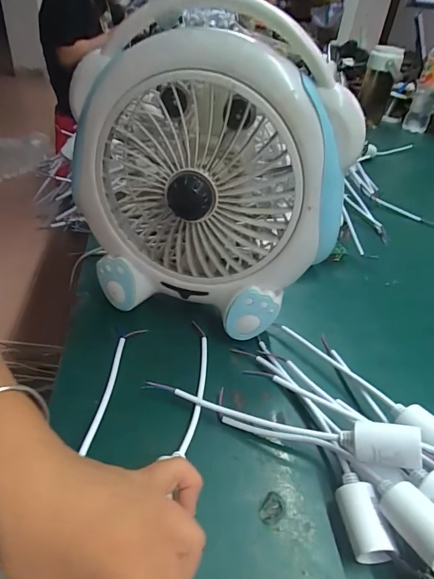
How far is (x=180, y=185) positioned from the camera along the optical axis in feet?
1.039

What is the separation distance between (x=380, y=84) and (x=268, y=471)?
109.2 cm

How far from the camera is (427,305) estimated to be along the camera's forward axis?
1.570 ft

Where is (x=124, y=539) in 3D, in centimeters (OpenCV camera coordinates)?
(-4.5, 12.0, 18.5)

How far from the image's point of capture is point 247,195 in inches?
12.95

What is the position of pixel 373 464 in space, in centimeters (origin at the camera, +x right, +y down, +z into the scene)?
(11.1, 12.4, 28.0)

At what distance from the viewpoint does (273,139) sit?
1.012ft

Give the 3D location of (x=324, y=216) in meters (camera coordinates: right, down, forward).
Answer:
(0.091, -0.062, 0.336)

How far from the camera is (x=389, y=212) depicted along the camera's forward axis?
2.316 feet

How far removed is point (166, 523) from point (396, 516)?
0.474 feet

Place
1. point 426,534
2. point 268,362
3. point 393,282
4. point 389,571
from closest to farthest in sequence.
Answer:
1. point 426,534
2. point 389,571
3. point 268,362
4. point 393,282

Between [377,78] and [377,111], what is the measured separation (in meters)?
0.145

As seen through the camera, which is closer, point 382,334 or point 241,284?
point 241,284

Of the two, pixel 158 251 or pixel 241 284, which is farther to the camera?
pixel 158 251

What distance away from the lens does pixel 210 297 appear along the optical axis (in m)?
0.397

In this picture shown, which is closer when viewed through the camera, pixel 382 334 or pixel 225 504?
pixel 225 504

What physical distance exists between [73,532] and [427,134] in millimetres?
1202

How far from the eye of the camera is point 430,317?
46.1 cm

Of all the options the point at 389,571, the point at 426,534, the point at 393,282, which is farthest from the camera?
the point at 393,282

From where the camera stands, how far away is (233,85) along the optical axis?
294mm

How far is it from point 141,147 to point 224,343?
20.2 cm

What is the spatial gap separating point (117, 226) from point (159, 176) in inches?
2.60

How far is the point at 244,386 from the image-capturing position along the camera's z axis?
366 mm
